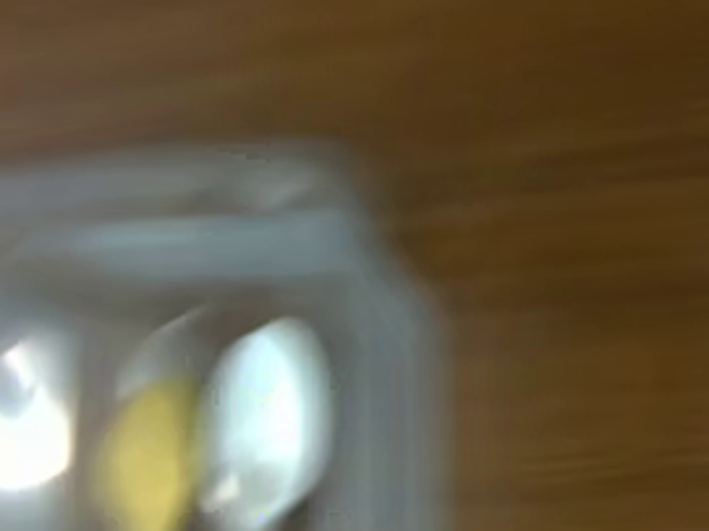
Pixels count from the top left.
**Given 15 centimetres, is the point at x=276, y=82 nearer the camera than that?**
no

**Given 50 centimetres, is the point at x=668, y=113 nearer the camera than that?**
yes

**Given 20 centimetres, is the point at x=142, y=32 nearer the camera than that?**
no

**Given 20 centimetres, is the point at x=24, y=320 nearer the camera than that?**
no

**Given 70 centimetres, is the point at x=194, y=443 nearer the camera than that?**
yes

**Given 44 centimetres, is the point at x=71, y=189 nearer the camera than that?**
yes

